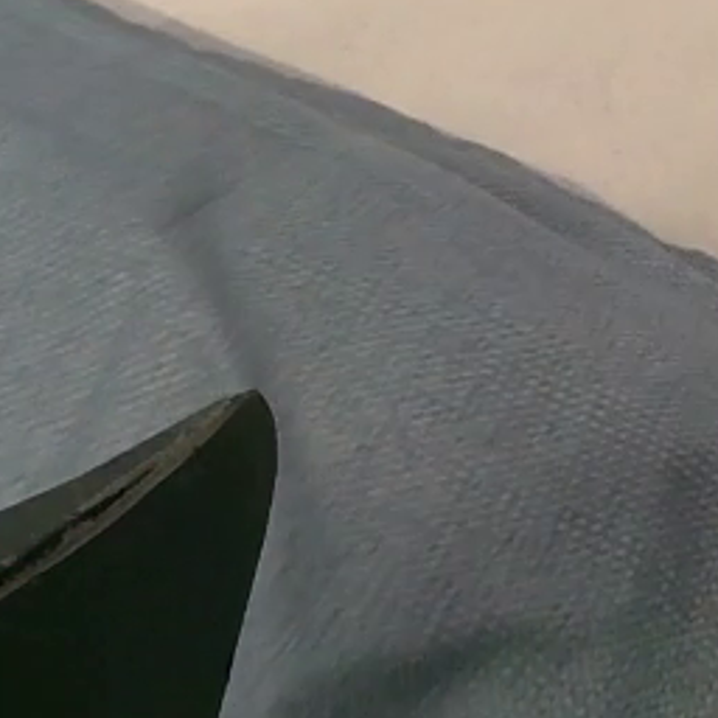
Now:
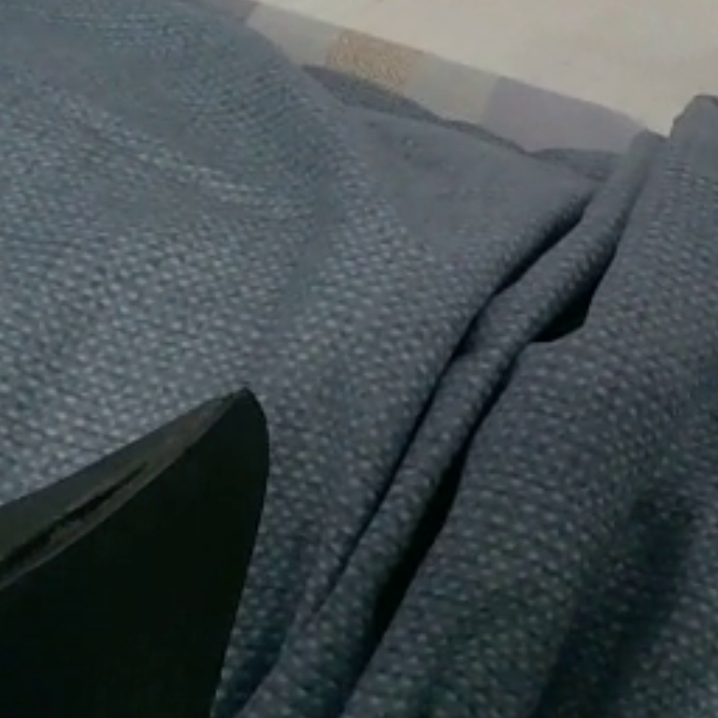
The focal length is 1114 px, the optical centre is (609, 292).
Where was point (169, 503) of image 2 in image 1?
on the gripper
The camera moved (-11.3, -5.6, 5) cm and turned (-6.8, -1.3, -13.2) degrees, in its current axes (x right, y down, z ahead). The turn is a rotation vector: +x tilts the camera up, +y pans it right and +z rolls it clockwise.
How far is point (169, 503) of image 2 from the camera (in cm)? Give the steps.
In image 1: it moves with the camera, so can't triangulate
Depth by eye ≈ 11.6 cm
